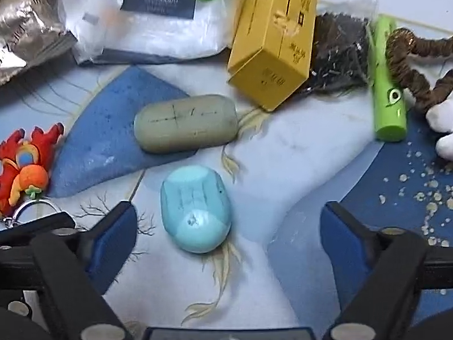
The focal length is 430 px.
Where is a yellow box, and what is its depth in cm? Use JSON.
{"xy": [272, 42], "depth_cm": 20.4}
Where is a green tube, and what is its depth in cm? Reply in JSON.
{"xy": [389, 105], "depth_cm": 21.0}
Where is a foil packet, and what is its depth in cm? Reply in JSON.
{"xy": [12, 30], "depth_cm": 22.9}
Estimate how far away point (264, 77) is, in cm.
21.2
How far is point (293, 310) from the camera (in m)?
0.169
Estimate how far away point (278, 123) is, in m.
0.224
